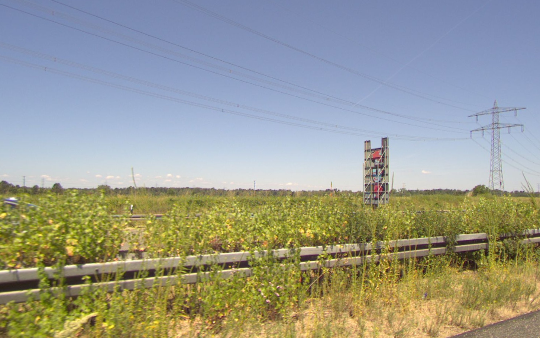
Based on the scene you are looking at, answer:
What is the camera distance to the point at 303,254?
482cm

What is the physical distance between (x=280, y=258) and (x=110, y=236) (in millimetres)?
2055

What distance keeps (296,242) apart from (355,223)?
1266mm

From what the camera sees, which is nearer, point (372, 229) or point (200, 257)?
point (200, 257)

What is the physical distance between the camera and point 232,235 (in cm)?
455

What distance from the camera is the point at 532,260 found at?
7522 millimetres

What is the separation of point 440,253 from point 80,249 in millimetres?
5755

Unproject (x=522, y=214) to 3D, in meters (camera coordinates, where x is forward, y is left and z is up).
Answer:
(8.10, -5.46, -0.95)

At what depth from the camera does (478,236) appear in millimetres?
7203

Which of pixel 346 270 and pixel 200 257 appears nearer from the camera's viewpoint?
pixel 200 257

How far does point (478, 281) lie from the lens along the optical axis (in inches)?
193

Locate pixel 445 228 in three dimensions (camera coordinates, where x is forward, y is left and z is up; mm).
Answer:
(6642, -3138, -1028)

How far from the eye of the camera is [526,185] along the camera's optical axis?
386 inches

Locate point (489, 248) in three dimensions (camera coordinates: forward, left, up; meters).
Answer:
(6.33, -3.73, -1.31)

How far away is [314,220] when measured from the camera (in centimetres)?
517

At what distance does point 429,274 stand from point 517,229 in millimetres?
3574

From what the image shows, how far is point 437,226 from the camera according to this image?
6615 millimetres

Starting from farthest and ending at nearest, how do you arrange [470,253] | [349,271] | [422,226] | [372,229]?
[470,253]
[422,226]
[372,229]
[349,271]

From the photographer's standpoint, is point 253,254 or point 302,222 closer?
point 253,254

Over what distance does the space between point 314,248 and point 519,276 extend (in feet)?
10.6

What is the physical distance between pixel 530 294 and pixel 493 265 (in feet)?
3.86

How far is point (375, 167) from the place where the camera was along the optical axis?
113 feet

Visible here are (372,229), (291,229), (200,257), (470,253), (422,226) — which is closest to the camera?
(200,257)
